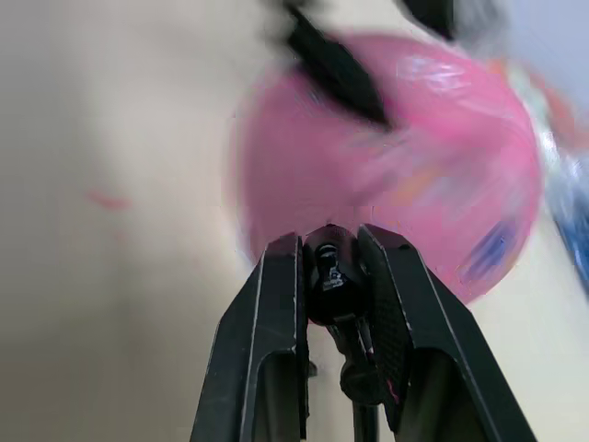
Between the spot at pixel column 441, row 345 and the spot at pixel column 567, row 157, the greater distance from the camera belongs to the spot at pixel column 567, row 157.
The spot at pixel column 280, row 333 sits 61 millimetres from the camera.
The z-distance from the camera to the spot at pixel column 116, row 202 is 229 millimetres.
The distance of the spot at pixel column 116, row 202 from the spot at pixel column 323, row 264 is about 191 millimetres.
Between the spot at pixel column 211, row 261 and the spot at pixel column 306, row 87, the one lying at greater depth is the spot at pixel column 211, row 261.
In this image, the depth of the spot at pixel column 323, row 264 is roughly 85 millimetres.
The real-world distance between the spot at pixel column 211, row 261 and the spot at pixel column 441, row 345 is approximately 200 millimetres.
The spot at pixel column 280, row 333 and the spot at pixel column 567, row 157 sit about 552 millimetres from each other.
